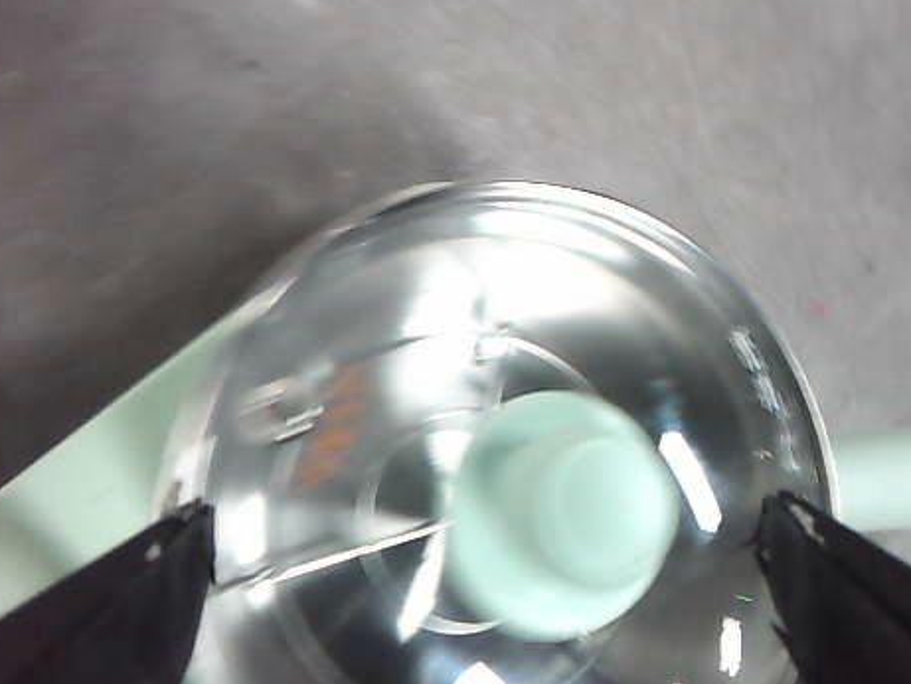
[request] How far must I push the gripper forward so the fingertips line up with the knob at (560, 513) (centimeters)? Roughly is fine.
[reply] 4
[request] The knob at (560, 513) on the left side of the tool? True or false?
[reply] False
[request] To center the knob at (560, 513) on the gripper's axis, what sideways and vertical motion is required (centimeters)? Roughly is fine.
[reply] right 1, down 2
